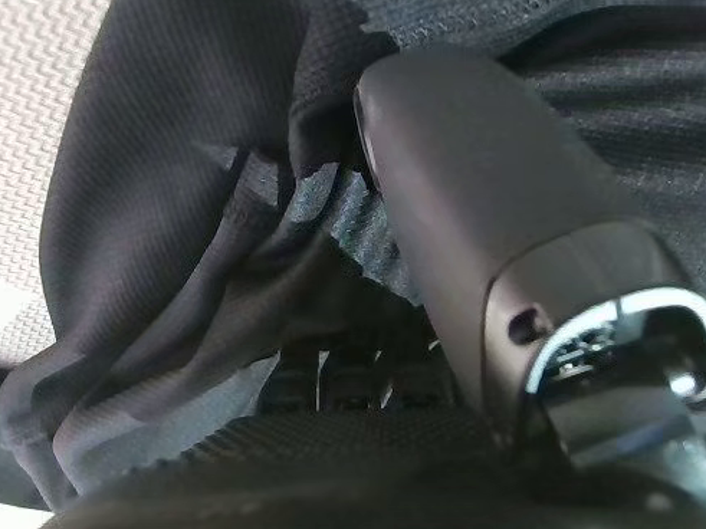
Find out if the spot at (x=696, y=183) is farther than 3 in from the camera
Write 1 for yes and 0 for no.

1

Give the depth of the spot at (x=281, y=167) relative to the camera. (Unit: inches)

~4.2 in

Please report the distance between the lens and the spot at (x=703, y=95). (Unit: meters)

~0.100 m

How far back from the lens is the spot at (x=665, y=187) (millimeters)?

~107 mm

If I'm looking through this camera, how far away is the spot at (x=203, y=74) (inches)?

~3.8 in

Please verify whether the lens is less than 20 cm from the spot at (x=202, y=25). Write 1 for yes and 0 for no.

1

